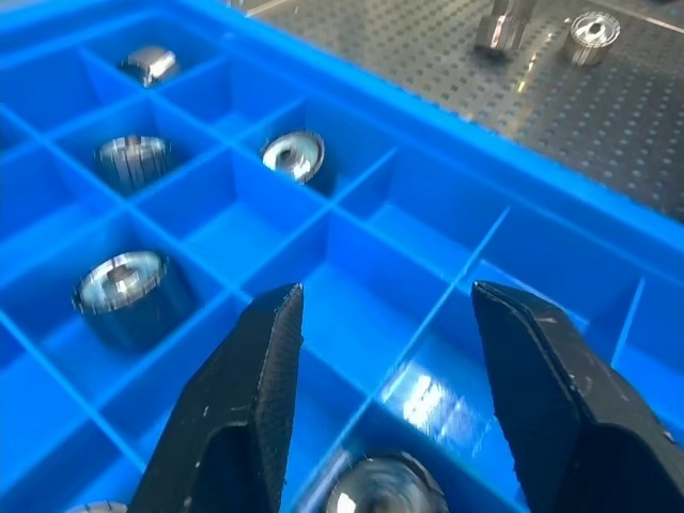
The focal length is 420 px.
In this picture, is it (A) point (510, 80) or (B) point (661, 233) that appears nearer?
(B) point (661, 233)

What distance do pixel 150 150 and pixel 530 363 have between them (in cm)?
18.4

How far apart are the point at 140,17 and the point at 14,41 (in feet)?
0.21

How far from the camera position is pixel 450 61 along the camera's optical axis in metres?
0.36

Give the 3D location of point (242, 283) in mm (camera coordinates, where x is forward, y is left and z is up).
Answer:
(145, 35, -10)

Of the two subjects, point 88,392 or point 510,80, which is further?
point 510,80

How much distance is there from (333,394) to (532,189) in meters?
0.11

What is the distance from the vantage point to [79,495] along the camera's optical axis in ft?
0.40

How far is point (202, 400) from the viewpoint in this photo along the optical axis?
6.4 cm

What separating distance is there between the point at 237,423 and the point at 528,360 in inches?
1.95

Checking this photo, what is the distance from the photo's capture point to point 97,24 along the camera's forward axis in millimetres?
219

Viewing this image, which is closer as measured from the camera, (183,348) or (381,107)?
(183,348)

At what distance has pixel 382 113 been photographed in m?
0.19

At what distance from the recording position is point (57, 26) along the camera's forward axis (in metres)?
0.20

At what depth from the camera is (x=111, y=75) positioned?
8.26 inches

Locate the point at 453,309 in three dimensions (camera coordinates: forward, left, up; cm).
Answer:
(15.4, -4.0, -2.0)

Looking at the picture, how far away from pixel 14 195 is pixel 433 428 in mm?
193

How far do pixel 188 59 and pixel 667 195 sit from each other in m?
0.32

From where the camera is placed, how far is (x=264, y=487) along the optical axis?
0.210 ft

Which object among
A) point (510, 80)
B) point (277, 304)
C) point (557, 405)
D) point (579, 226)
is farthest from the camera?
point (510, 80)

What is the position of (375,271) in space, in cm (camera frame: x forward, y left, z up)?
(17.0, -1.3, -0.6)

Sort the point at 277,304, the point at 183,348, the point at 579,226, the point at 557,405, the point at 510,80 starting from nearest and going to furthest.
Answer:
the point at 557,405 → the point at 277,304 → the point at 183,348 → the point at 579,226 → the point at 510,80

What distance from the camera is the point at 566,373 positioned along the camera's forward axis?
6.4 cm
